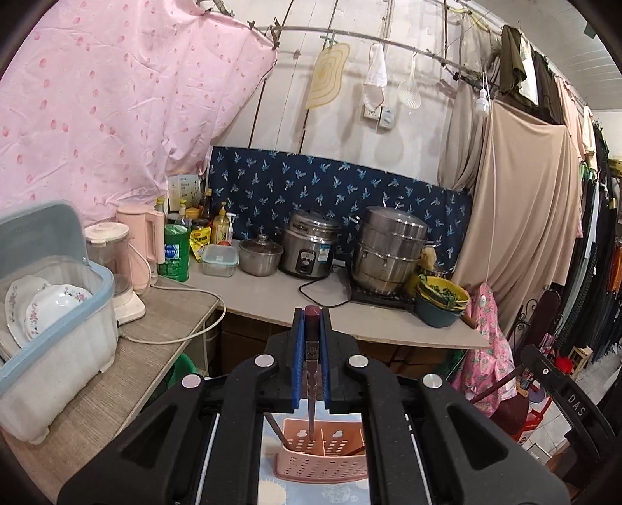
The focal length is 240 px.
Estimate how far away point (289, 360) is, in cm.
8.0
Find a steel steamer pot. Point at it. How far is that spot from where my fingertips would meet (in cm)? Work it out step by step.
Where the fingertips would meet: at (311, 314), depth ≈ 13.1 cm
Steel steamer pot: at (392, 237), depth ≈ 84.6 cm
Ahead = object depth − fingertip depth = 84.6 − 13.1 = 71.5 cm
Right of the fingertips ≈ 29.5 cm
Down from the fingertips ≈ -8.8 cm
Distance = √(ahead² + right² + down²) = √(71.5² + 29.5² + (-8.8)²) = 77.8 cm
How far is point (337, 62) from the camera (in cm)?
83.8
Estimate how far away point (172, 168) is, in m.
0.900
